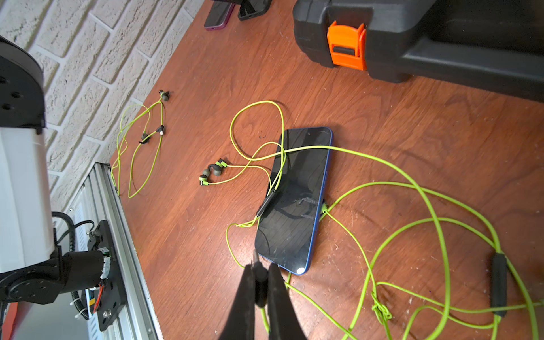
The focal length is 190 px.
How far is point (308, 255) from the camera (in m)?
0.183
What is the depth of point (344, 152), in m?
0.204
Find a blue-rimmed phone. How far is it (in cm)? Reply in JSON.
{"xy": [297, 206], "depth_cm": 20.2}
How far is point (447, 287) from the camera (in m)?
0.139
